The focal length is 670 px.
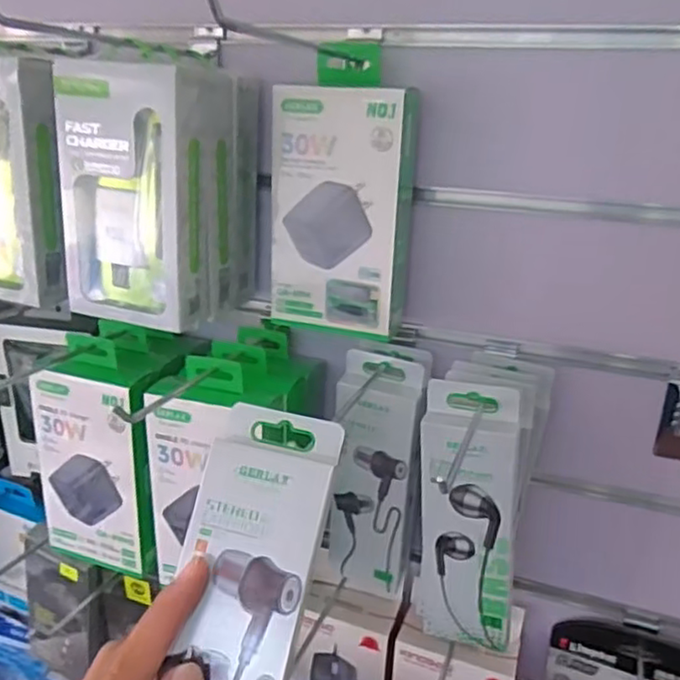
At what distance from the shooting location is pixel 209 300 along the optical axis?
18.53 inches

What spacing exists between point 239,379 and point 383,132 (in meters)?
0.19

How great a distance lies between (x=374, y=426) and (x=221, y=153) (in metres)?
0.22

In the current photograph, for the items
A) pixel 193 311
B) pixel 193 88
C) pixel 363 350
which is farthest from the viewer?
pixel 363 350

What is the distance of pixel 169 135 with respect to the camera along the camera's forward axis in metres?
0.40

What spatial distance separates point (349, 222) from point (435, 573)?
25.4 cm

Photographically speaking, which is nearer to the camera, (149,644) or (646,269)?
(149,644)

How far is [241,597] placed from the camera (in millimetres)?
299

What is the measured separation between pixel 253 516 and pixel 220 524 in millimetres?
16

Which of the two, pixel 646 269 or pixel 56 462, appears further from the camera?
pixel 56 462

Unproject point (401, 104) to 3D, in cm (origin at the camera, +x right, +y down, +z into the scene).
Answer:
(3.8, -14.4, 40.8)

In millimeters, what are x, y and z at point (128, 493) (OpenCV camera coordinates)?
(-161, 116, 506)

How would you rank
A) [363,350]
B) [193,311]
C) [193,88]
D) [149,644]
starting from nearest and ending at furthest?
[149,644] < [193,88] < [193,311] < [363,350]

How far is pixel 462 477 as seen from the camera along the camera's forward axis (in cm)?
43.3

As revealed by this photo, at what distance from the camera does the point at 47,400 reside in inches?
20.08

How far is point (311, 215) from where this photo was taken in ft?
1.48

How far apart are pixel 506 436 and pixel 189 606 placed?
22.1 centimetres

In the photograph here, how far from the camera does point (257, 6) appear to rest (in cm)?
100.4

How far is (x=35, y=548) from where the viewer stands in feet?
2.04

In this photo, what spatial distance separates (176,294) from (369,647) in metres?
0.34

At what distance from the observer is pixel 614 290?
0.50 m

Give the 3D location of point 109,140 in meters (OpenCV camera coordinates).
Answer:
(-0.143, -0.124, 0.415)
